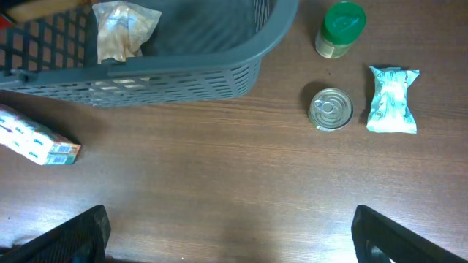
### sideways offset the green-lidded jar at (344,24) vs gripper
In m, please. Format: JSON Positive means right.
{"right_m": 0.183}

### Please report the up or down distance, in the wrist camera image, between the gripper's pointing line and the green-lidded jar at (344,24). In m, please. Format: JSON Positive means up.
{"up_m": 0.070}

### how much to nudge the hand left or right for the tin can at (330,109)
In m, please. Format: JSON Use signs: + is right.
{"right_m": 0.177}

### how far is the hand from the pale green packet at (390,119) at the finger tips
In m, please. Format: JSON
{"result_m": 0.429}

